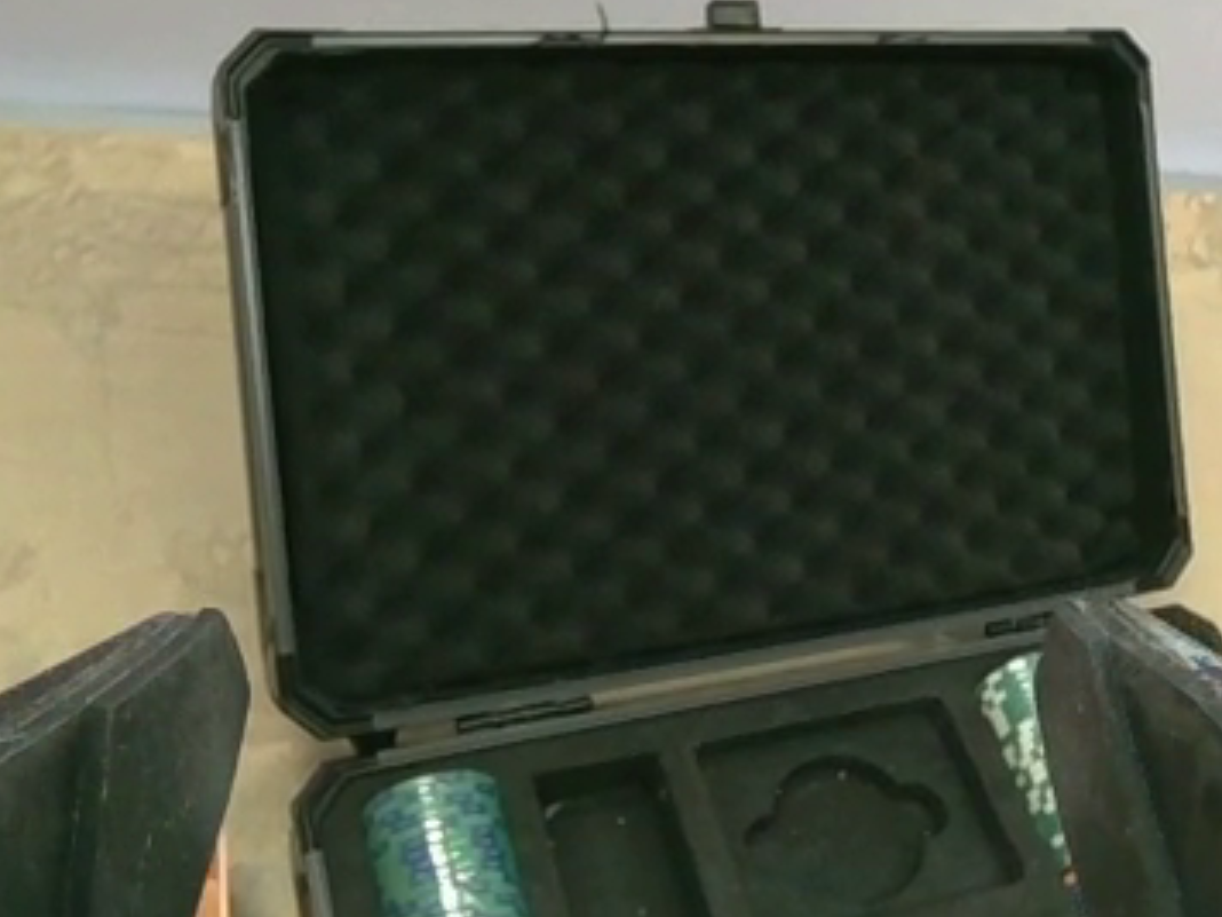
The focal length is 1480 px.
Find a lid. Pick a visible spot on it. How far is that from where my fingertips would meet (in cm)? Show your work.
Where the fingertips would meet: at (644, 639), depth ≈ 14.8 cm
Lid: at (705, 297), depth ≈ 50.0 cm
Ahead = object depth − fingertip depth = 50.0 − 14.8 = 35.2 cm
Right of the fingertips ≈ 0.2 cm
Down from the fingertips ≈ -5.6 cm
Distance = √(ahead² + right² + down²) = √(35.2² + 0.2² + (-5.6)²) = 35.6 cm
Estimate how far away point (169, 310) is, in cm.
58.9
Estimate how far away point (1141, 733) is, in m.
0.124
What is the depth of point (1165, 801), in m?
0.117
